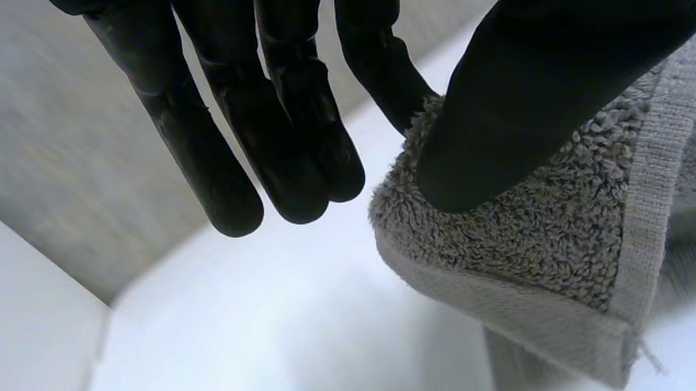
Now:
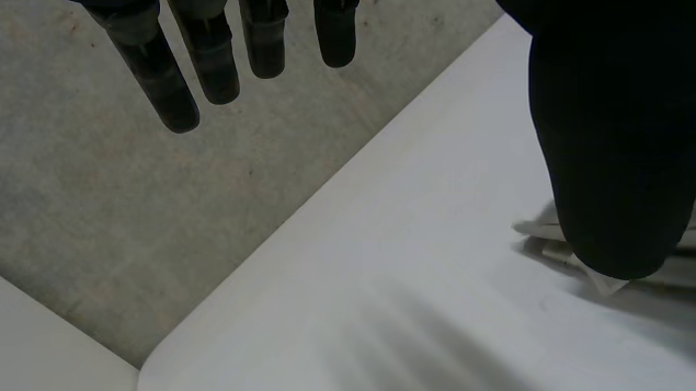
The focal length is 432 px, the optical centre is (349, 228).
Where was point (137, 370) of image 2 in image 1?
[108, 308]
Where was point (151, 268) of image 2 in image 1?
[131, 206]
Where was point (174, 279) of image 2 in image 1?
[154, 220]
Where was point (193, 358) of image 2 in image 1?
[170, 301]
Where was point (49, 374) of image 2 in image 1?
[19, 301]
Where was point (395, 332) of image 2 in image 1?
[388, 294]
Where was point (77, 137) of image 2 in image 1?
[62, 56]
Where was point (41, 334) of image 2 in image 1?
[10, 260]
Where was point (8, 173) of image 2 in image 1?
out of view
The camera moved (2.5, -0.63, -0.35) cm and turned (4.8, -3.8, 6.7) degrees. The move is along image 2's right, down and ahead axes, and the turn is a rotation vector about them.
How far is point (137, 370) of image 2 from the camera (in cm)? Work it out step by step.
In image 1: (108, 308)
Lens distortion: small
Without the rotation = (108, 308) rotated by (-4.8, 3.8, -6.7) degrees = (152, 369)
Parallax in x = 152 - 137 = 15 px
Pixels from centre = 152 - 349 = -197 px
Depth = (focal length * move right - pixels from centre * move ahead) / parallax = (432 * 2.5 - (-197) * (-0.35)) / 15 = (1080 - 68.95) / 15 = 1011.05 / 15 = 67.4 cm
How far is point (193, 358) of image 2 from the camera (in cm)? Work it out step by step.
In image 1: (170, 301)
Lens distortion: small
Without the rotation = (170, 301) rotated by (-4.8, 3.8, -6.7) degrees = (211, 355)
Parallax in x = 211 - 193 = 18 px
Pixels from centre = 211 - 349 = -138 px
Depth = (focal length * move right - pixels from centre * move ahead) / parallax = (432 * 2.5 - (-138) * (-0.35)) / 18 = (1080 - 48.3) / 18 = 1031.7 / 18 = 57.3 cm
